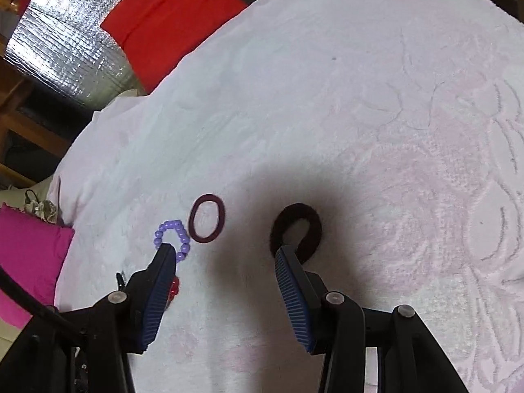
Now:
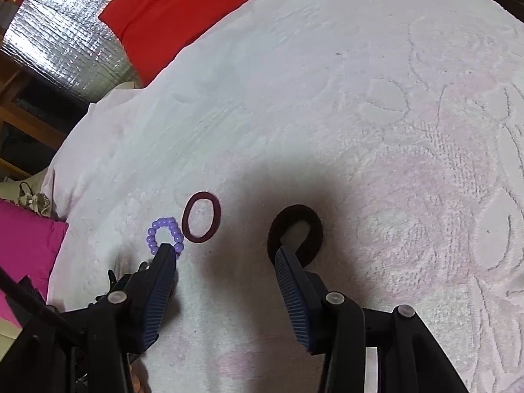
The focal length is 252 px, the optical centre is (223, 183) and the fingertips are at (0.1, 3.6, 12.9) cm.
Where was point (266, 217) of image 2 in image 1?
[268, 217]
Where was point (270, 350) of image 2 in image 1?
[273, 342]
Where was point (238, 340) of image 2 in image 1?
[242, 334]
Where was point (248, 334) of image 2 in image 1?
[251, 329]
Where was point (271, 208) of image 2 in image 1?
[273, 208]
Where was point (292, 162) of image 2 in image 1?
[292, 163]
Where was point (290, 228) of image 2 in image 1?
[291, 225]
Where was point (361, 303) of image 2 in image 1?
[360, 299]
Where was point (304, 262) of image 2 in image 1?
[304, 258]
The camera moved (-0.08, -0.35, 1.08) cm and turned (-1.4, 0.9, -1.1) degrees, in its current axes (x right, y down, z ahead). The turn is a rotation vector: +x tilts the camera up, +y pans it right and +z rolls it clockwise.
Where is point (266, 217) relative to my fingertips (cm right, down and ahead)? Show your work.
Match in image 1: (268, 217)
Lens distortion: small
With the camera's turn undone = (268, 217) rotated by (1.4, -0.9, 1.1) degrees = (263, 211)
Shift in y = 211 - 217 = -6 px, too small to triangulate
Estimated depth ≈ 19.9 cm
Right of the camera = (x - centre x) × depth / focal length = (266 - 223) × 19.9 / 252 = 3.4 cm
Down from the camera = (y - centre y) × depth / focal length = (217 - 183) × 19.9 / 252 = 2.7 cm
From the fingertips = (right, down, depth) - fingertips = (3.4, 2.7, 19.9) - (0.1, 3.6, 12.9) = (3.3, -0.9, 7.0) cm
Between the fingers? no
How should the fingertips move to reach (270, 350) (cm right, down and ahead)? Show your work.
Match in image 1: (273, 342)
Lens distortion: too large to triangulate
Estimated depth ≈ 14.6 cm
Right of the camera ≈ 3.4 cm
Down from the camera ≈ 11.7 cm
From the fingertips = (right, down, depth) - fingertips = (3.4, 11.7, 14.6) - (0.1, 3.6, 12.9) = (3.3, 8.1, 1.7) cm
Between the fingers? no
